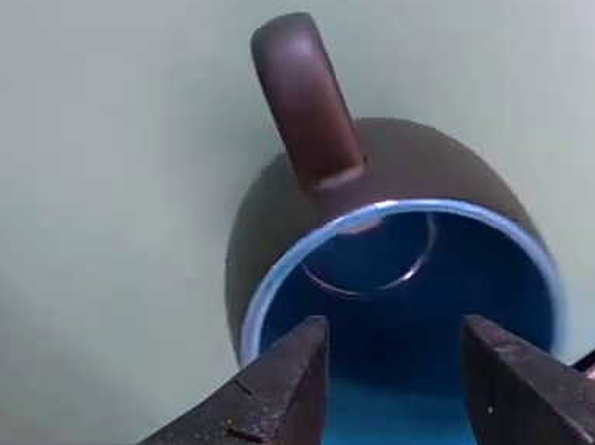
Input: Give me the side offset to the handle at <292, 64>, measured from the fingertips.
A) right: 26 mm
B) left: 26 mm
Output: B)
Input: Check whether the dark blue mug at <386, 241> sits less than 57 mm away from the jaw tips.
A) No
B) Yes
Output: A)
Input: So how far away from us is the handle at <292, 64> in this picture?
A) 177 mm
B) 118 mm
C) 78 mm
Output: B)
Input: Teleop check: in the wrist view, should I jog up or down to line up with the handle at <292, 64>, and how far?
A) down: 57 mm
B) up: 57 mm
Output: B)
